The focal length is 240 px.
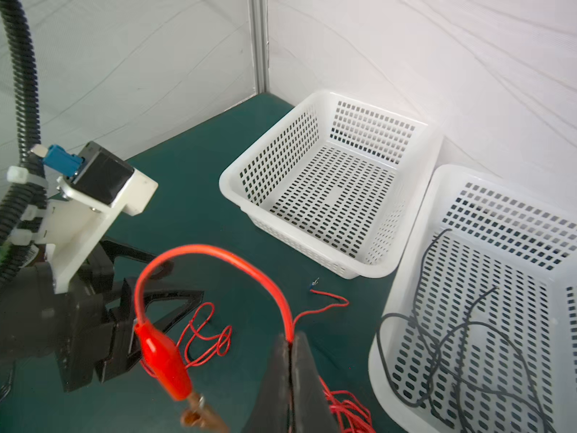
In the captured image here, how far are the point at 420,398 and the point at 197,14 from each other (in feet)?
2.387

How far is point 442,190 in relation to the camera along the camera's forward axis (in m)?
0.389

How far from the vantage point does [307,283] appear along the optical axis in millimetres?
372

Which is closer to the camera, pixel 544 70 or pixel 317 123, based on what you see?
pixel 544 70

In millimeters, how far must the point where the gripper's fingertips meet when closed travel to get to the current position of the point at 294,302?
269

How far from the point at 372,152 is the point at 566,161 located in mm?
294

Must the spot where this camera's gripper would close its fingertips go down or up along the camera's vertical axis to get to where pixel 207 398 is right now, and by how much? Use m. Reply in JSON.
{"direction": "down", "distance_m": 0.151}

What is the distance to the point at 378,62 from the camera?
1.545ft

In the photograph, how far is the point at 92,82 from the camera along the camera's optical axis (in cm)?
44.2

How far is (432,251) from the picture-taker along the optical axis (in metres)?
0.403

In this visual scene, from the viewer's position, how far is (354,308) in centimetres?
35.2

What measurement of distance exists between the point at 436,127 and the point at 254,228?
1.225 ft

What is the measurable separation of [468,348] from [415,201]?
19.0cm

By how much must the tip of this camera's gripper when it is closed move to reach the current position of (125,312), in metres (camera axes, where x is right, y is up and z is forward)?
(-0.115, -0.016, 0.079)

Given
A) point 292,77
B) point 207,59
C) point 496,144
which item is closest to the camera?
point 496,144

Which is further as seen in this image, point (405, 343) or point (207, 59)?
point (207, 59)

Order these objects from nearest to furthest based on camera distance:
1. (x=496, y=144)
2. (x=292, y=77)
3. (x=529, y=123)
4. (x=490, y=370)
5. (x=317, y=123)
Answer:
(x=490, y=370) → (x=529, y=123) → (x=496, y=144) → (x=317, y=123) → (x=292, y=77)

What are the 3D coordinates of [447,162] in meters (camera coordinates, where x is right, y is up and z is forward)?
(0.321, 0.102, 0.485)

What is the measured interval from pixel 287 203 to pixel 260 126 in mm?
259

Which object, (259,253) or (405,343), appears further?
(259,253)

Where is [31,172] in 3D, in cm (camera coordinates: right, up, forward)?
(-15.1, 2.4, 14.3)

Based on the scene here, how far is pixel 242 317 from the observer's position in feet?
1.124

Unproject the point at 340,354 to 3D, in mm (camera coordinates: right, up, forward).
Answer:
(68, -167, 318)

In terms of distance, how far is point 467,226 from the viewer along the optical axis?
0.407 m

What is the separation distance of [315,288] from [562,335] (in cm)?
33.3

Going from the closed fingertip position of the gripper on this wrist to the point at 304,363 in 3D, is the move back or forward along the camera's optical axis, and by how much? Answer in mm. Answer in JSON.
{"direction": "back", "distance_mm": 19}

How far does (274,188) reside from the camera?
1.523 ft
